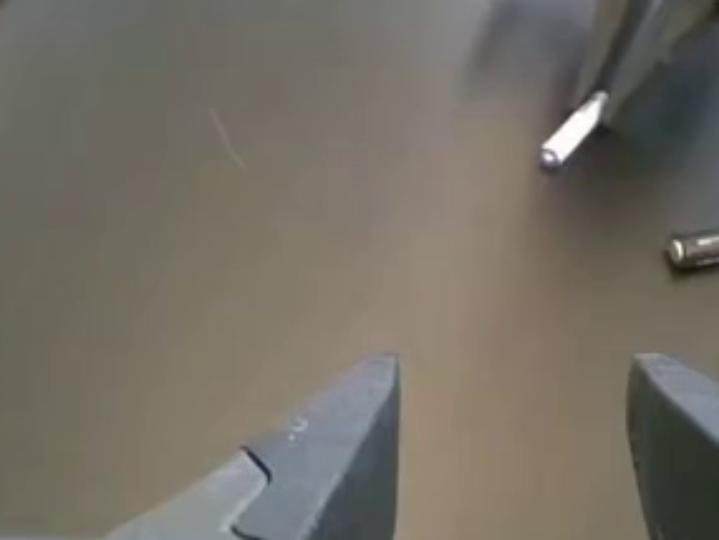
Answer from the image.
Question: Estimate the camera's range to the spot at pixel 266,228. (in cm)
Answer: Close to 32.2 cm.

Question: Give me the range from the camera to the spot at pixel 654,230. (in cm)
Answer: Approximately 31.6 cm.

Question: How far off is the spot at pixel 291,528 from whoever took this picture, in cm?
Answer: 6.2 cm.

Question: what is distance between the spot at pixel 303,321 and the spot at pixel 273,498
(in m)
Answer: It's about 0.234 m.

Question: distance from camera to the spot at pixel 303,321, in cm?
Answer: 30.0 cm or so.

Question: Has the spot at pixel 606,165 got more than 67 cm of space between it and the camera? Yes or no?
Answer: No

